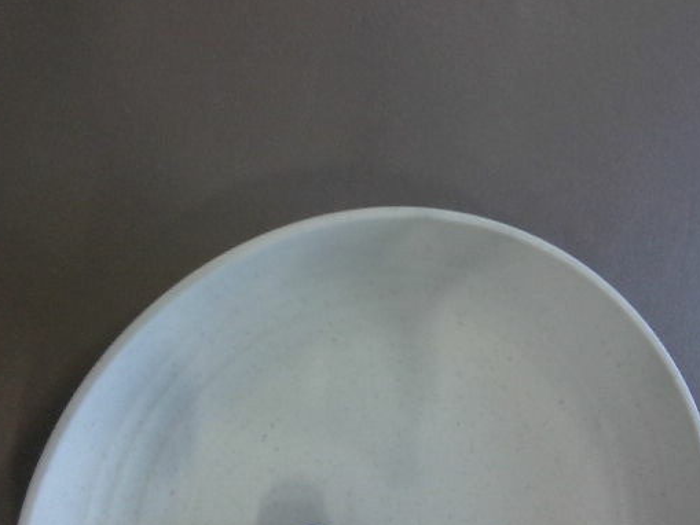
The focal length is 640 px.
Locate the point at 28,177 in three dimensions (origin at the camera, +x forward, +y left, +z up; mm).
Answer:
(171, 87, 23)

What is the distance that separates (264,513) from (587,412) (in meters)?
0.105

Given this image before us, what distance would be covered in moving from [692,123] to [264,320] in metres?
0.167

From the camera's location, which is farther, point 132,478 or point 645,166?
point 645,166

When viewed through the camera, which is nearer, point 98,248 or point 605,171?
point 98,248

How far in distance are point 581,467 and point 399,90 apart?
0.436ft

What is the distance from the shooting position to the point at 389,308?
186 mm

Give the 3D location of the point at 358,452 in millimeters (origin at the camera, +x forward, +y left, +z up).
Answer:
(189, -2, -56)

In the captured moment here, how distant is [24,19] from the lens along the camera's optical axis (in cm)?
17.0

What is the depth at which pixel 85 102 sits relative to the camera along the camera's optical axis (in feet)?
0.574

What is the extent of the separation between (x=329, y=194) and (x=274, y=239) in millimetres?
37

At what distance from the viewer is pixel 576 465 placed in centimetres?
20.6

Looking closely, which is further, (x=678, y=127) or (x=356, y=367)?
(x=678, y=127)

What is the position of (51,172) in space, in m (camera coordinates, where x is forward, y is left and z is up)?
(0.172, 0.081, 0.025)

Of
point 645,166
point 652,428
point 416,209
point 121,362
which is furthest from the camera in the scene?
point 645,166

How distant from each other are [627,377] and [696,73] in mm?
113

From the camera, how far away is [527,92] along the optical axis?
0.211 m

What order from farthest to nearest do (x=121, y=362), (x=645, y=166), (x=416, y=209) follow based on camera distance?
(x=645, y=166)
(x=416, y=209)
(x=121, y=362)

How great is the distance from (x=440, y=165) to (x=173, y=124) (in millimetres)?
82

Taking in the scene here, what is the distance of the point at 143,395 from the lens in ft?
0.525

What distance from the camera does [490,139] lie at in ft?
0.681

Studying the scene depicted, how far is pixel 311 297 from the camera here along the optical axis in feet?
0.576

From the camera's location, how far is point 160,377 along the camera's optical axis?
161 millimetres
